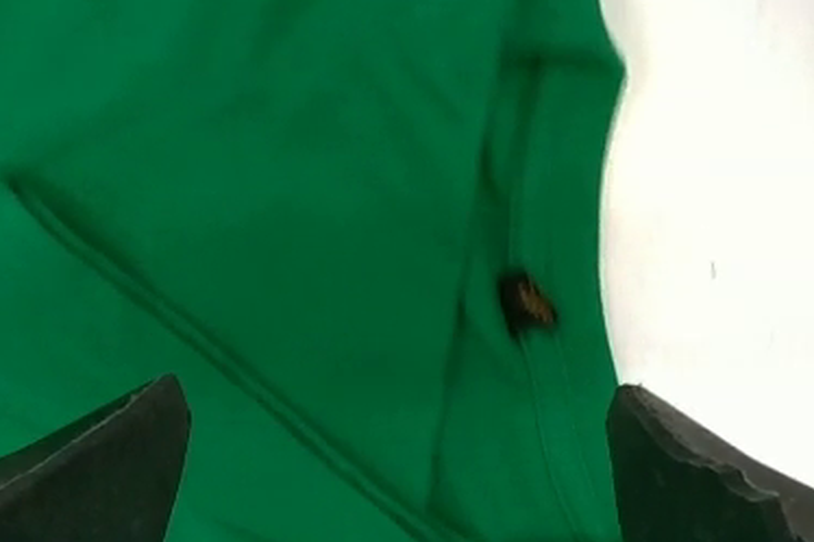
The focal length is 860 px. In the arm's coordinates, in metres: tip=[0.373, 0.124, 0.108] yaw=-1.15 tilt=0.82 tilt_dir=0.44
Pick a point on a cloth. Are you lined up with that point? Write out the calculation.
Cloth: pixel (236, 136)
Where the gripper would land if lowered vertically: (418, 349)
Error right in the image ~ -0.050 m
Error up in the image ~ 0.058 m
Image right, in the arm's axes = (cos(yaw), sin(yaw)) = (cos(-1.15), sin(-1.15)) = (0.408, -0.913)
Image up, in the arm's axes = (-sin(yaw), cos(yaw)) = (0.913, 0.408)
Move = error right * image right + error up * image up = -0.050 * (0.408, -0.913) + 0.058 * (0.913, 0.408) = (0.033, 0.069) m
New position = tip + move = (0.373, 0.124) + (0.033, 0.069) = (0.406, 0.193) m
Length of the move = sqrt(0.033**2 + 0.069**2) = 0.076 m
Lined up (within 0.02 m)? 0.076 >= 0.02, so no
